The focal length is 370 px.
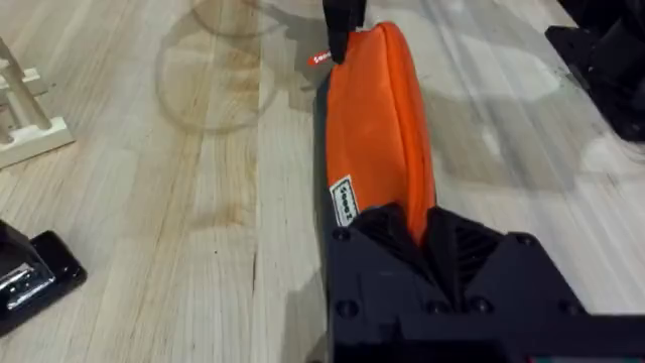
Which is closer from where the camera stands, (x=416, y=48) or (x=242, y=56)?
(x=242, y=56)

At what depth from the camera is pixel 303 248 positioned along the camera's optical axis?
0.26 metres

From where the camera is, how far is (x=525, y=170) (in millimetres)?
342

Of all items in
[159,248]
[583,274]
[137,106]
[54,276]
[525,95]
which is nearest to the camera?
[54,276]

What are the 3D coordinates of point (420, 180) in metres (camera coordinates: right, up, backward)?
(0.056, 0.002, -0.203)

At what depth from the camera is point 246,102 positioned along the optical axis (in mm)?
341

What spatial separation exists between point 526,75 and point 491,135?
13.1 cm

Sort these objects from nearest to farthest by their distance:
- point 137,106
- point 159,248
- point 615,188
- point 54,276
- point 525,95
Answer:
1. point 54,276
2. point 159,248
3. point 137,106
4. point 615,188
5. point 525,95

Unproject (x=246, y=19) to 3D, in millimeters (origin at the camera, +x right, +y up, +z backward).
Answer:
(-83, 189, -418)

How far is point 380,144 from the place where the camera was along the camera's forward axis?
22.4cm

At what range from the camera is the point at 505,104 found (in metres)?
0.40

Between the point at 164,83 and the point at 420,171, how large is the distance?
0.842 feet

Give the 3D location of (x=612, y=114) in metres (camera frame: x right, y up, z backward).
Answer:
(0.322, 0.078, -0.404)

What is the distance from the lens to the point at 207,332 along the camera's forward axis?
0.22m

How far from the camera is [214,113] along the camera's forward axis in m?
0.33

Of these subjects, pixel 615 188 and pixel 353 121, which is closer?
pixel 353 121

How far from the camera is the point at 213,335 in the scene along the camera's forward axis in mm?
222

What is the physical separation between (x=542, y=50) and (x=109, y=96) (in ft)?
1.65

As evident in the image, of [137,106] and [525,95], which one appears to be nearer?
[137,106]

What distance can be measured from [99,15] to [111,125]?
0.538 ft

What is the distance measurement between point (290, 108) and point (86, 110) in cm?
17.4

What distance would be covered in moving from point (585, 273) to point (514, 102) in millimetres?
197

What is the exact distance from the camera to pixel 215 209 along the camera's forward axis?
27.2cm
